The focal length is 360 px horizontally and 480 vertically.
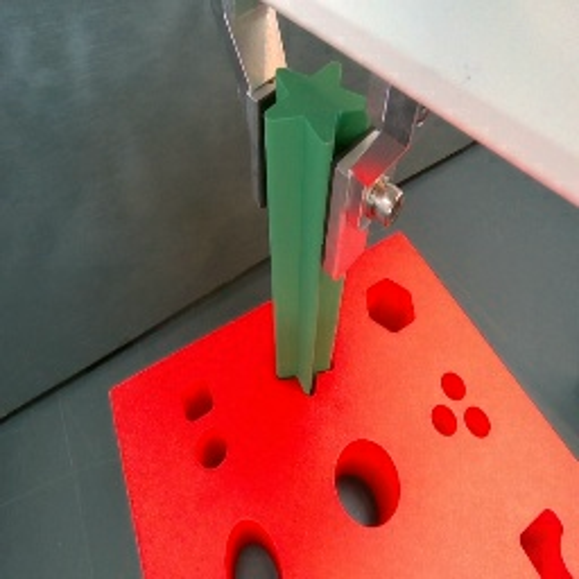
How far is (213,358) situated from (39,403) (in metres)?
0.15

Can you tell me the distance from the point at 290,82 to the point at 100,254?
209mm

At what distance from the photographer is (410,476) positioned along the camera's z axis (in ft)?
0.64

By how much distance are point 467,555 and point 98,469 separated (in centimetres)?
23.1

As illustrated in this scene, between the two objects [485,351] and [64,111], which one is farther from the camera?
[64,111]

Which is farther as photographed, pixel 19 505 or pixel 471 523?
pixel 19 505

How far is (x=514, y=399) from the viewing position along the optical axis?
21.7 cm

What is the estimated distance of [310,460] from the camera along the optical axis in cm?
19.9

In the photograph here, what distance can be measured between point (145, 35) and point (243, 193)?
0.386 ft

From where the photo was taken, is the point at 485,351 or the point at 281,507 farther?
the point at 485,351

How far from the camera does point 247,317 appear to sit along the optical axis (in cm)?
24.4

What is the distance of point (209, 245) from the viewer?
0.31m

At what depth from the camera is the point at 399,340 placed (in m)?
0.24

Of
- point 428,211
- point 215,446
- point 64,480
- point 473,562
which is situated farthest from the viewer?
point 428,211

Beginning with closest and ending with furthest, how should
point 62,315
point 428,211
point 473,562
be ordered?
1. point 473,562
2. point 62,315
3. point 428,211

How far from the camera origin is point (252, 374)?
0.22m

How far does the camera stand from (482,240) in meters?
0.35

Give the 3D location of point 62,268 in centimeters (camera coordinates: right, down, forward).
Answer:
(-16.5, -1.4, 26.2)

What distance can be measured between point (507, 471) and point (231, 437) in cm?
15.7

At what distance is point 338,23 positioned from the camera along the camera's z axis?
0.273ft

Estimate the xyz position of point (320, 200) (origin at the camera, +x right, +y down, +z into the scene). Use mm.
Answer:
(13, -24, 123)

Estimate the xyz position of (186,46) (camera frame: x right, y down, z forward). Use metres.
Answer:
(-0.078, -0.149, 0.284)

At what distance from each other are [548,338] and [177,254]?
1.048 ft
